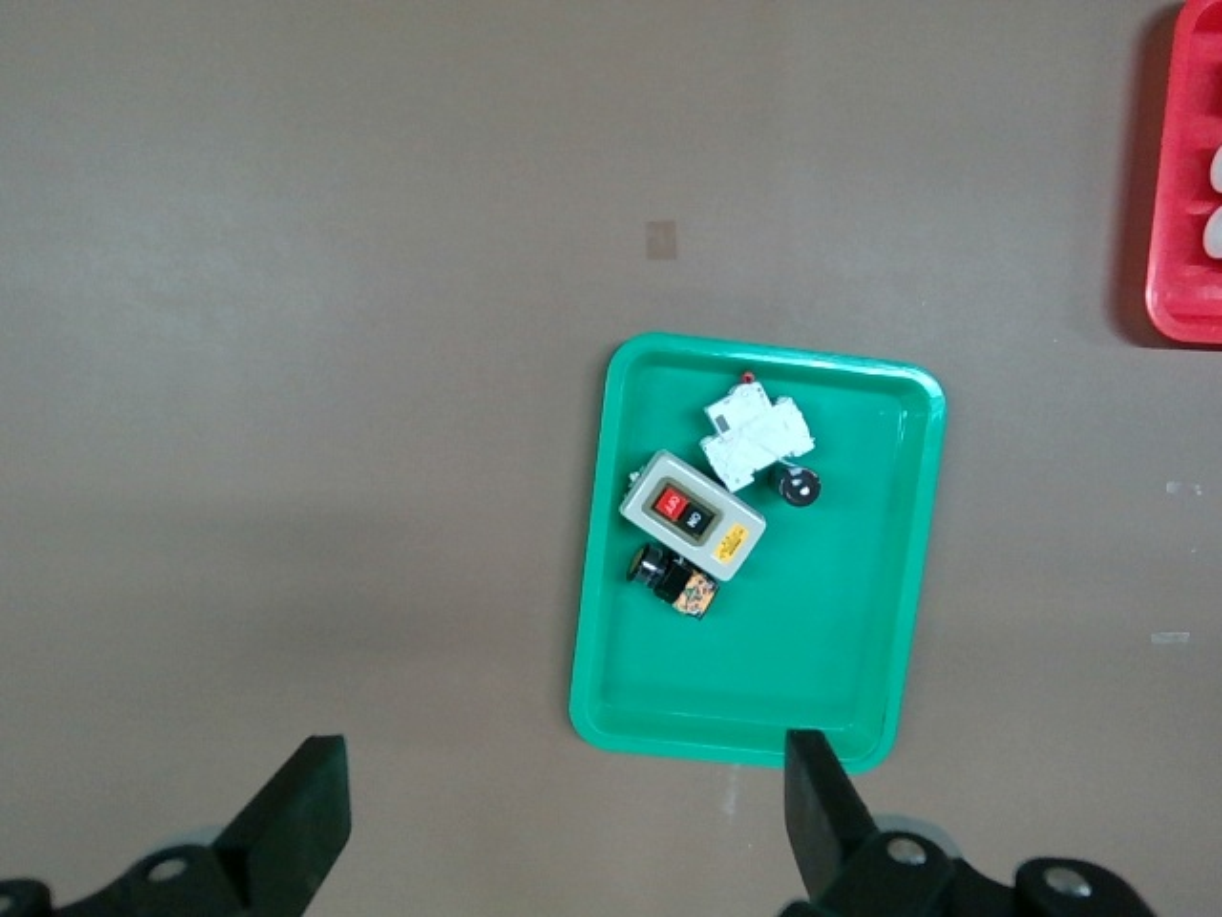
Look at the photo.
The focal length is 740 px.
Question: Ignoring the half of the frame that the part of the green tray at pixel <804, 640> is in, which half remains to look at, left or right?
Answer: left

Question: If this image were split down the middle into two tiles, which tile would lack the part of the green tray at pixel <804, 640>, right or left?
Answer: left

